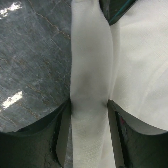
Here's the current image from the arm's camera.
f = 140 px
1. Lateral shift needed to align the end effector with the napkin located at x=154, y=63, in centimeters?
From here, 8.2 cm to the right.
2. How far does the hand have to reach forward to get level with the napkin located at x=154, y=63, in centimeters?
4.9 cm in the pointing direction.
